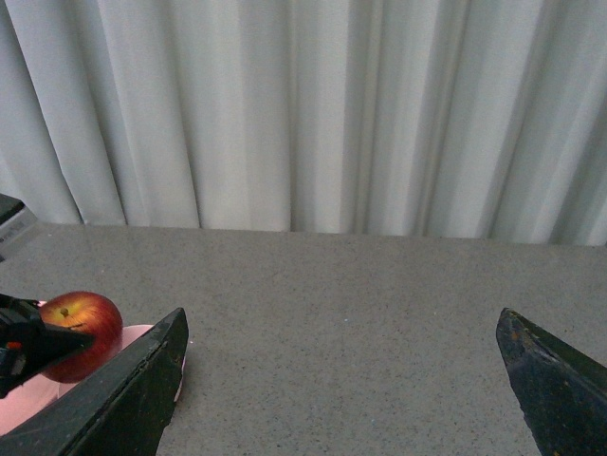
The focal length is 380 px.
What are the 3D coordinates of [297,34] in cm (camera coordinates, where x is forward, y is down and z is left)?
(56.4, -29.7, 1.0)

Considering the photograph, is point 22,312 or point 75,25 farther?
point 75,25

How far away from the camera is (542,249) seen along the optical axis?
665 millimetres

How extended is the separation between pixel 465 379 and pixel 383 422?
0.115 m

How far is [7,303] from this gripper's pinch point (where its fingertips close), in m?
0.292

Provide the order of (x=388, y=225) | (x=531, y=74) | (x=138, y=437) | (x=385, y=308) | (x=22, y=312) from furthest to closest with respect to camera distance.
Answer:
(x=388, y=225) → (x=531, y=74) → (x=385, y=308) → (x=22, y=312) → (x=138, y=437)

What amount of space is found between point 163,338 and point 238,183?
601 millimetres

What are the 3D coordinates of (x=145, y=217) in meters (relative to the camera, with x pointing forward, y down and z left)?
(0.716, -0.030, 0.301)

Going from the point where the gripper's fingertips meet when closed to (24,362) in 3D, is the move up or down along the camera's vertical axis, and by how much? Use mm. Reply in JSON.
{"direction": "down", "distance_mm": 71}

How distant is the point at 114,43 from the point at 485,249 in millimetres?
676

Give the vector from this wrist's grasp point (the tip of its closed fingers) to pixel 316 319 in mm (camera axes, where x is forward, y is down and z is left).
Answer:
(409, 95, -9)

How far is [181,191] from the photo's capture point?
0.675m

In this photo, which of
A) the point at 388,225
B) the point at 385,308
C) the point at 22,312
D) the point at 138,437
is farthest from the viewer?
the point at 388,225

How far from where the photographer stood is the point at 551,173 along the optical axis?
636mm

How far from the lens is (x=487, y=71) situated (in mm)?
579

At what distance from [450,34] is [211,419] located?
60.6 cm

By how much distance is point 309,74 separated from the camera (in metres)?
0.587

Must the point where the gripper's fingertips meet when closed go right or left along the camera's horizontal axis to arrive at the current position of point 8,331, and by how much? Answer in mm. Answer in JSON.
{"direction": "left", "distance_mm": 210}

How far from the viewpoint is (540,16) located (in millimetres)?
520

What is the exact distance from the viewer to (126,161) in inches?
25.94

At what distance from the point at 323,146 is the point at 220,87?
18.9 cm

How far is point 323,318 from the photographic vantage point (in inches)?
20.14

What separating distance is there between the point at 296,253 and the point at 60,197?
0.450 m

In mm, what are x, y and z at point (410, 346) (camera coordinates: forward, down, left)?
(469, 141, -132)

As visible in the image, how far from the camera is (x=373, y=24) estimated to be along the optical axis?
56.1cm

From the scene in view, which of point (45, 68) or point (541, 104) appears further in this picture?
point (541, 104)

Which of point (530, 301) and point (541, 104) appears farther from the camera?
point (541, 104)
